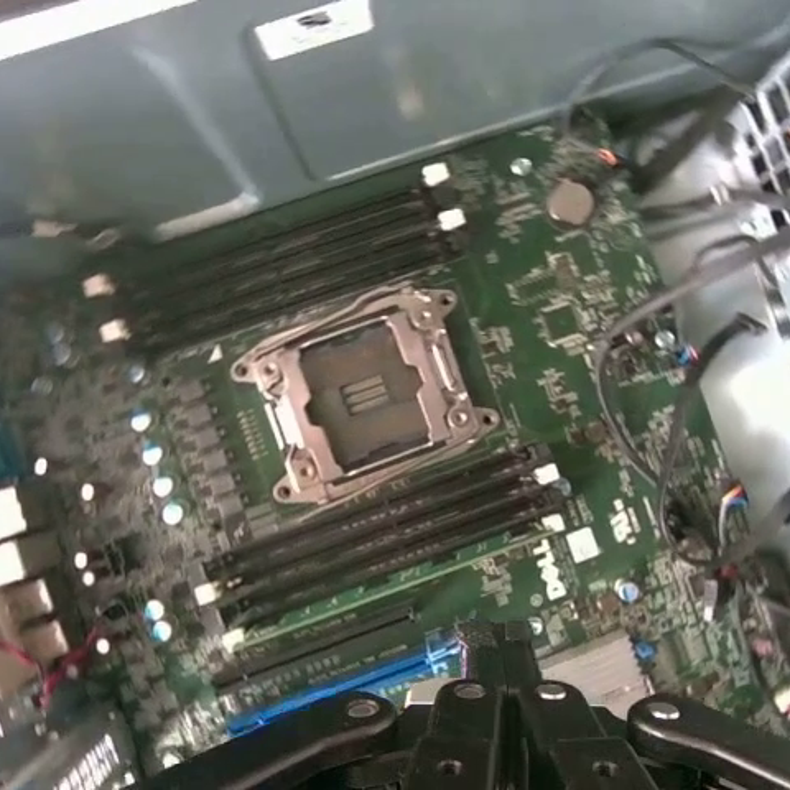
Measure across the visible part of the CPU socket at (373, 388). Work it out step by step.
Actual size ~ 8.4 cm
Edges: (271, 425), (454, 360)
Apparent size = sqrt((454 - 271)**2 + (425 - 360)**2) = 194 px
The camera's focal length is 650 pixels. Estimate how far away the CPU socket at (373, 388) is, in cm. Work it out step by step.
Distance = focal length * actual size / apparent size = 650 * 8.4 / 194 = 28.1 cm
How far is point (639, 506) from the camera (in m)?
0.292
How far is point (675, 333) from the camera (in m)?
0.293
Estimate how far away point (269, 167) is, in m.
0.251
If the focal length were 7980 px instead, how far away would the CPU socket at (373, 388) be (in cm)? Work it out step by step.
Distance = focal length * actual size / apparent size = 7980 * 8.4 / 194 = 345.5 cm
